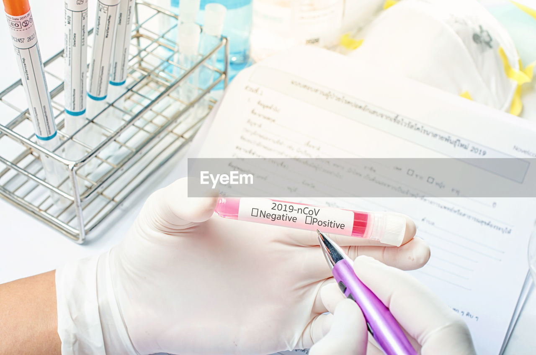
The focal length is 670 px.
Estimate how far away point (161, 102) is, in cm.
49.0
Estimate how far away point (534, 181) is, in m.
0.418
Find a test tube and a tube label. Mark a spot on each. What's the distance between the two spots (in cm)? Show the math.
Test tube: at (315, 218), depth ≈ 33.6 cm
Tube label: at (32, 74), depth ≈ 35.0 cm
Gap across the image ≈ 16.4 cm
Depth gap = 35.0 - 33.6 = 1.4 cm
Distance = √(gap across the image² + depth gap²) = √(16.4² + 1.4²) = 16.5 cm
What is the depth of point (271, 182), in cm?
42.8
